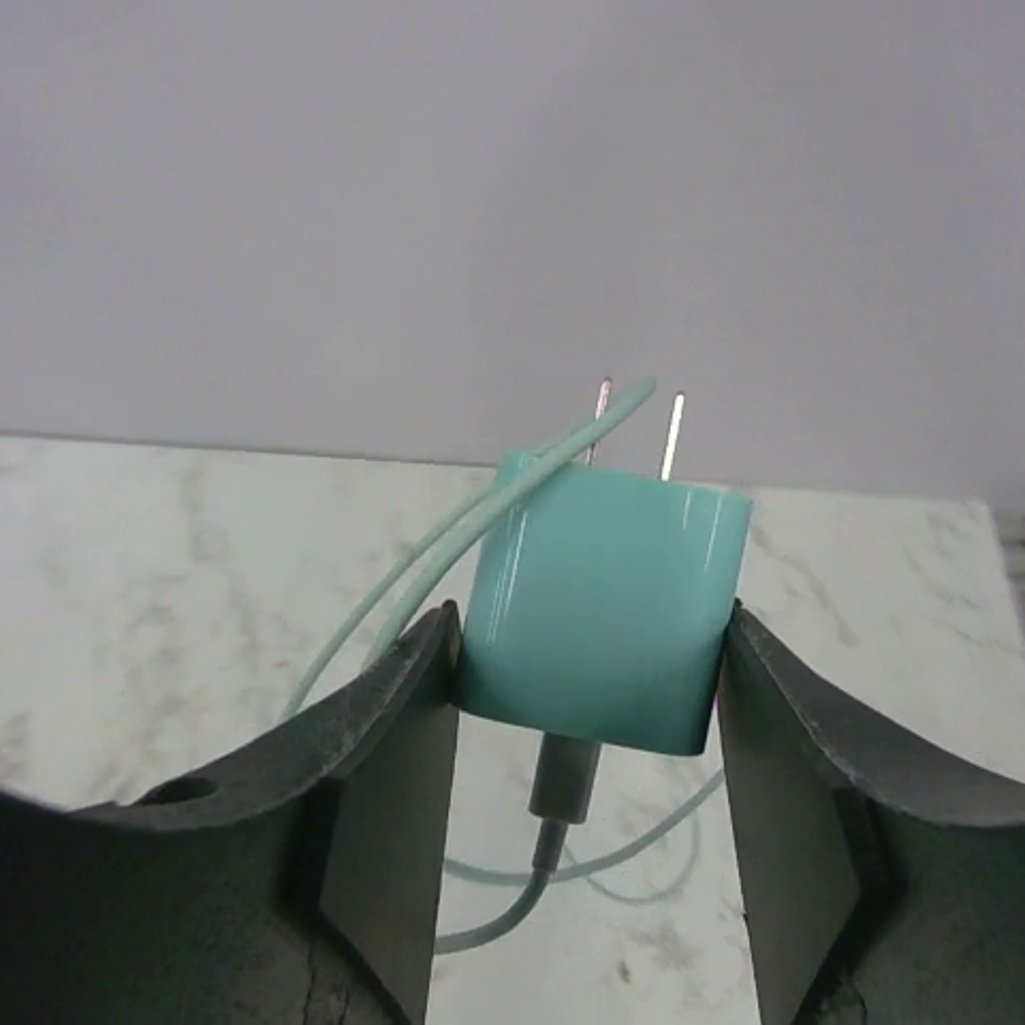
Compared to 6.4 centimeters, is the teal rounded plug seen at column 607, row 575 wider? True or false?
False
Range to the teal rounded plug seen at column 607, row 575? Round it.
About 13 centimeters
